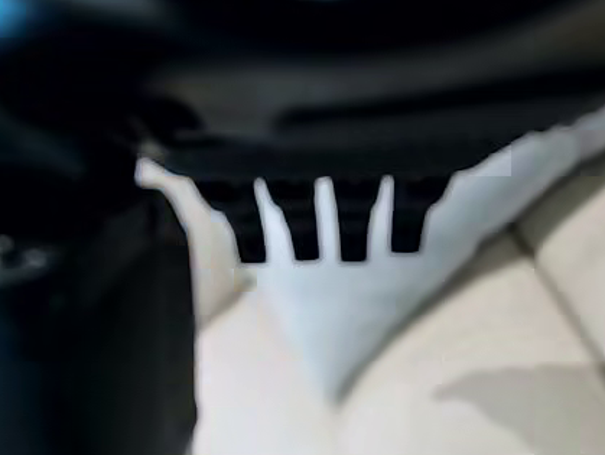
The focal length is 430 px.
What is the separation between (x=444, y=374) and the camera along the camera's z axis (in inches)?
13.68

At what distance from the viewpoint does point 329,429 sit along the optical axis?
439 millimetres

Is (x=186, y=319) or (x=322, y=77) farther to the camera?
(x=186, y=319)

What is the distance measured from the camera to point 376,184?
0.352ft

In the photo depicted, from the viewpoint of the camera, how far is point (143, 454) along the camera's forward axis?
77mm

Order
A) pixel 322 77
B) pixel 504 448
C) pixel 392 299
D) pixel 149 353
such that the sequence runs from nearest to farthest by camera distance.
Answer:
pixel 322 77
pixel 149 353
pixel 504 448
pixel 392 299

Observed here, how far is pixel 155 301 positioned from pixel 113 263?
0.012 meters

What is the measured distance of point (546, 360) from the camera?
0.937 ft

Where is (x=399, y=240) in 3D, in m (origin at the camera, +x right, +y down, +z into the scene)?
(0.031, 0.004, 0.136)

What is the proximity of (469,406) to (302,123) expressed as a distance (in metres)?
0.319

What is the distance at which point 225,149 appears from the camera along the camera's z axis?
0.067 m

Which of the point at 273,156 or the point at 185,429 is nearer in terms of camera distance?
the point at 273,156

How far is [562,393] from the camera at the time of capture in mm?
265

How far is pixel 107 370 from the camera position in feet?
0.217

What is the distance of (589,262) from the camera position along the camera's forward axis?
11.66 inches

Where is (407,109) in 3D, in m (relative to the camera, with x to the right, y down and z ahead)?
(0.014, -0.016, 0.058)

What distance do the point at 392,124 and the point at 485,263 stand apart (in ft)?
1.140

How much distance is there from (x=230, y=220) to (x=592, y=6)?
0.301 feet

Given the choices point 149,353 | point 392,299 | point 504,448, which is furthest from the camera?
point 392,299

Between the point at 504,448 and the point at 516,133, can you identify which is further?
the point at 504,448

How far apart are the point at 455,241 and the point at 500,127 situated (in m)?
0.311

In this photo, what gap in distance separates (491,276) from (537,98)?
0.338m

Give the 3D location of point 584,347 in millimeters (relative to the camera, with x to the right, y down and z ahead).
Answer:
(188, 80, 269)
